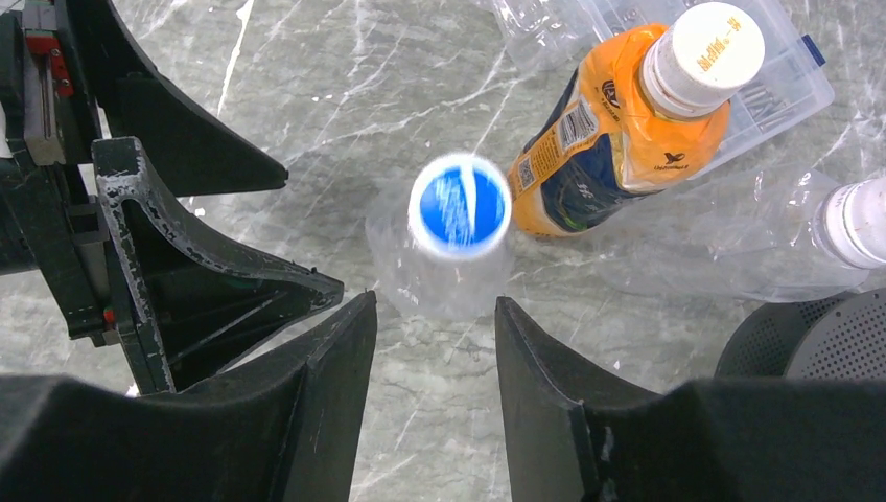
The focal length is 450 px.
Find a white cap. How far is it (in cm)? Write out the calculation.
Location: (702, 60)
Edges: (672, 26), (732, 94)
Apparent size = √((732 − 672)² + (94 − 26)²) = 91 px
True size ≈ 2.8 cm
Depth = focal length × true size / apparent size = 450 × 2.8 / 91 = 13.8 cm
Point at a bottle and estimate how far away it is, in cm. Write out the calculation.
Location: (632, 133)
Edges: (597, 47), (669, 187)
Apparent size = √((669 − 597)² + (187 − 47)²) = 157 px
True size ≈ 6.3 cm
Depth = focal length × true size / apparent size = 450 × 6.3 / 157 = 18.1 cm
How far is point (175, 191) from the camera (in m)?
0.235
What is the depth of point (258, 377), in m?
0.080
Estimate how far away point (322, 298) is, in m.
0.205
